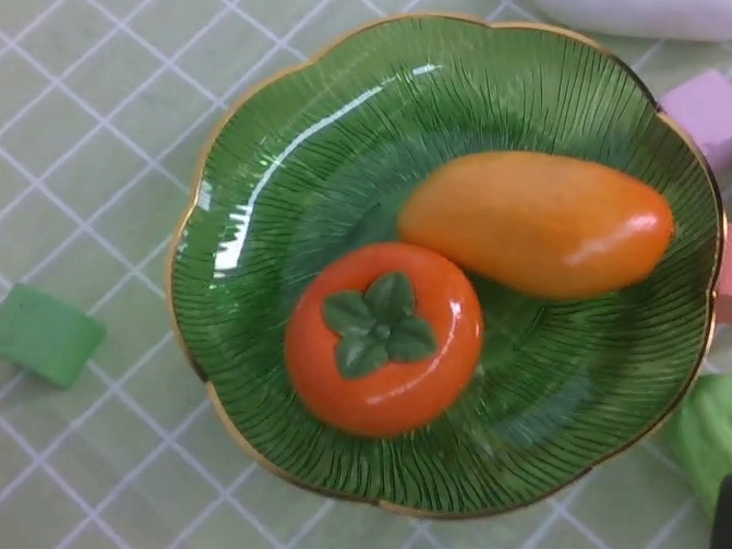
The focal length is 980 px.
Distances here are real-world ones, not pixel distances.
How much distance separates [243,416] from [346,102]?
16.0 centimetres

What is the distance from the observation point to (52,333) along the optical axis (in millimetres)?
447

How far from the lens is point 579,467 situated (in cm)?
40.0

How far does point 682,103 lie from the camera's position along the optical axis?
44.6cm

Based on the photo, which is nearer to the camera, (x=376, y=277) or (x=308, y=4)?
(x=376, y=277)

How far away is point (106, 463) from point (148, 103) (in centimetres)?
20.1

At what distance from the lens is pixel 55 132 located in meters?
0.554

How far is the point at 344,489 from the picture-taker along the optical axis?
414 millimetres

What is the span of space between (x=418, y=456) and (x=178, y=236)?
0.475 feet

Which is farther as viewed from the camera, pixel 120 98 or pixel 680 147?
pixel 120 98

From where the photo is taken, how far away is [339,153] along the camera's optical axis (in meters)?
0.485

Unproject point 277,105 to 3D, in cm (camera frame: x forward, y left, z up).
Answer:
(47.0, 4.2, 8.0)

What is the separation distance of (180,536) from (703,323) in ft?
0.817

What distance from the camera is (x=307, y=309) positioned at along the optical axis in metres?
0.413

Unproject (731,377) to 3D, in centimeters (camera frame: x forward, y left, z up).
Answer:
(39.5, -14.8, -4.2)

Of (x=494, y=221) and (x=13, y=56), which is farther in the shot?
(x=13, y=56)

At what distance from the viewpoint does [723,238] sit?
0.408 meters

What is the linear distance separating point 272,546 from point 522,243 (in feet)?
0.576

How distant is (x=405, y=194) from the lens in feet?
1.580

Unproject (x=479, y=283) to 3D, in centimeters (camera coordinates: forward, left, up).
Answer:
(45.0, -5.2, -0.4)

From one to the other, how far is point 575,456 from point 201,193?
0.668 ft
